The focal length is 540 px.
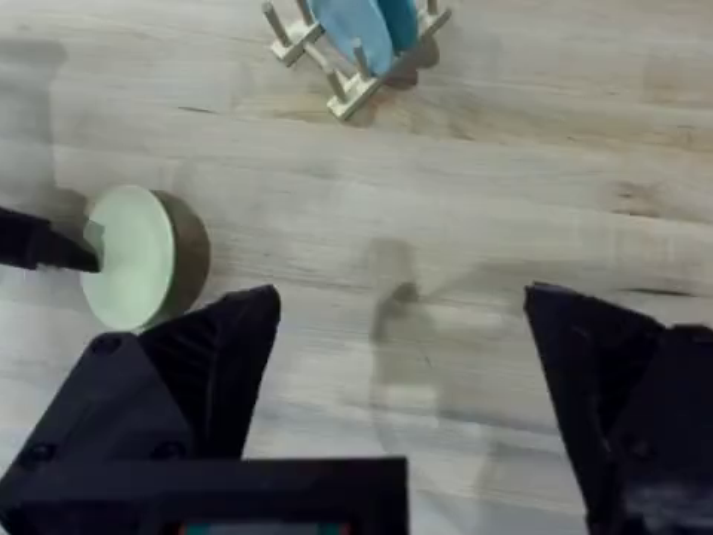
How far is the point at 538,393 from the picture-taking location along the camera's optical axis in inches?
16.45

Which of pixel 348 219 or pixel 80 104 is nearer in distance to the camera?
pixel 348 219

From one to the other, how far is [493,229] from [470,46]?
0.503 feet

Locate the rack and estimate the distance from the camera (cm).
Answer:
(349, 98), 43.8 cm

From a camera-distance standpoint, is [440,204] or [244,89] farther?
[244,89]

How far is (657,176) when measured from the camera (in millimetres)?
413

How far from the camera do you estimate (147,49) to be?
48.0 centimetres

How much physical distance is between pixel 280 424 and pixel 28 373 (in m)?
0.218

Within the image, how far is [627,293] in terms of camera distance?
412mm

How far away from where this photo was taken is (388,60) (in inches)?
14.93

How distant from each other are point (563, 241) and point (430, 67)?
0.180 meters

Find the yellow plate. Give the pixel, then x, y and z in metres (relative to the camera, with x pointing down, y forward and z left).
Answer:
[132,275], at (0.006, 0.448, 0.177)

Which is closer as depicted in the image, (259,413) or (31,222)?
(31,222)

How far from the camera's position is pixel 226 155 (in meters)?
0.464

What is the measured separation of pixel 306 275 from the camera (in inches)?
17.68

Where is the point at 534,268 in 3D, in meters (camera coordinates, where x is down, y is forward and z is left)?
(0.001, 0.423, -0.141)

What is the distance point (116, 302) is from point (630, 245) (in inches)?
16.22

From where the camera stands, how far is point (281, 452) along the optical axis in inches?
17.51

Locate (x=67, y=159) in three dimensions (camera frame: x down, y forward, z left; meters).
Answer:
(-0.093, 0.484, 0.246)
